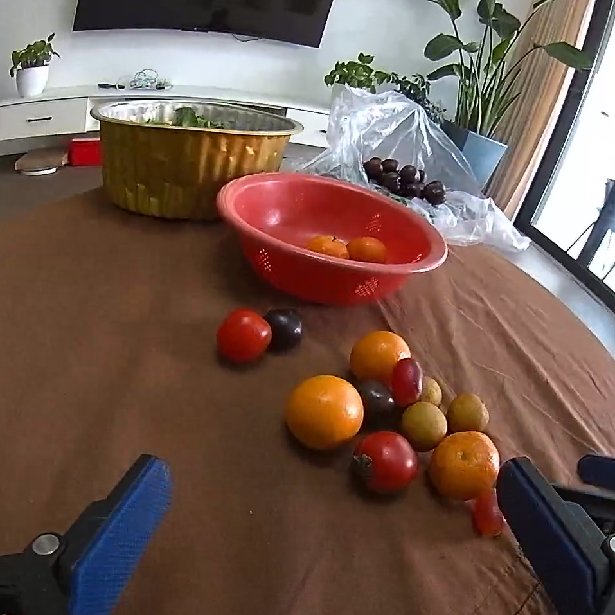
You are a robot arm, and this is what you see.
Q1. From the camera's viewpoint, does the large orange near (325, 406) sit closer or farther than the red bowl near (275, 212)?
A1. closer

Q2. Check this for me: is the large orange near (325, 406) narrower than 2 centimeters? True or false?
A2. False.

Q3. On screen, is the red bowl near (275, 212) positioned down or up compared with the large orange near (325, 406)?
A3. up

